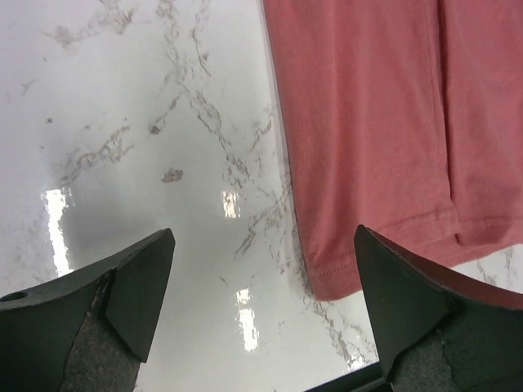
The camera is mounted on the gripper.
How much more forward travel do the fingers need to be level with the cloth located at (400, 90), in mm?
116 mm
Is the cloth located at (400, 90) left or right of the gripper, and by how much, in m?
0.095 m to the right
